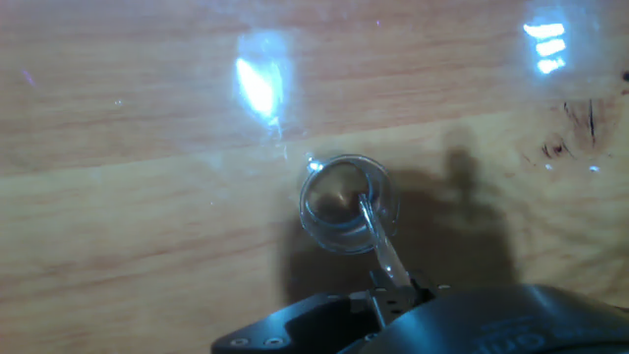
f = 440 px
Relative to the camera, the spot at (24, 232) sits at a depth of 382 mm.
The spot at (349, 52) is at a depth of 388 mm.
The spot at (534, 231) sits 420 mm from the camera.
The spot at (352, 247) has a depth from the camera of 403 mm.
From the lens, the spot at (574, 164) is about 414 mm away.
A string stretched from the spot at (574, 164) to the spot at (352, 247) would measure 220 mm.
